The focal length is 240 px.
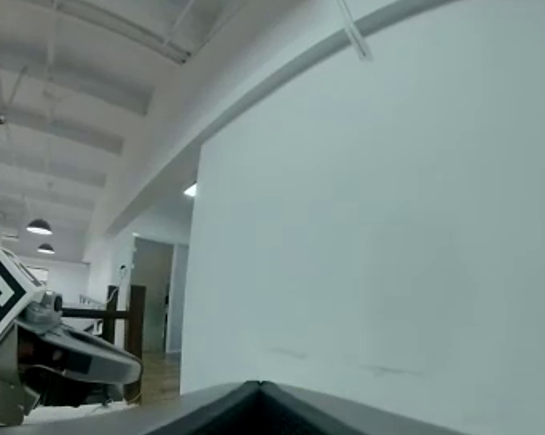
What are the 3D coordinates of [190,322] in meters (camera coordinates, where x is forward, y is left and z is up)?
(1.051, 0.401, -0.501)

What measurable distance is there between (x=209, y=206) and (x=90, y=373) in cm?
104.4

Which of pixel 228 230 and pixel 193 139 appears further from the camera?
pixel 193 139

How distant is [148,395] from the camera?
2061 mm

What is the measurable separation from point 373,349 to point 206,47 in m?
2.393

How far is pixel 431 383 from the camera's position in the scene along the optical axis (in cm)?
37.2

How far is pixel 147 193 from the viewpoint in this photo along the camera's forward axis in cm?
214.7

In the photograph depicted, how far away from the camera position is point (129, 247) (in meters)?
4.034

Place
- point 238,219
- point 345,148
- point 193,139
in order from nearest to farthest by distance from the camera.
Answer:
point 345,148
point 238,219
point 193,139

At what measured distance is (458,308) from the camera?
396 mm

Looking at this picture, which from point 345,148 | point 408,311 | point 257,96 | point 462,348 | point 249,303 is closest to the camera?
point 462,348

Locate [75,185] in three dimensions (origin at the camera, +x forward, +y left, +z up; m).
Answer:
(4.242, 4.060, 0.844)

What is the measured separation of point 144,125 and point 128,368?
320.7 cm

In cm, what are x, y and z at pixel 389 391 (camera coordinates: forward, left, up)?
(41.9, -27.0, -37.2)

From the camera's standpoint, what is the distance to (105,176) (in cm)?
439.8

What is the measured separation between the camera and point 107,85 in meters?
2.506

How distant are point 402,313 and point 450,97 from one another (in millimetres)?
541

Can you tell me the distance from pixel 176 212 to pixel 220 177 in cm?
396.4

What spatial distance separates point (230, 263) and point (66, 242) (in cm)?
583.4

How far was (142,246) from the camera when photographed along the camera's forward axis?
4370mm

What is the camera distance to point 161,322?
14.157 feet

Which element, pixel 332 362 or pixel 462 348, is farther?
pixel 332 362
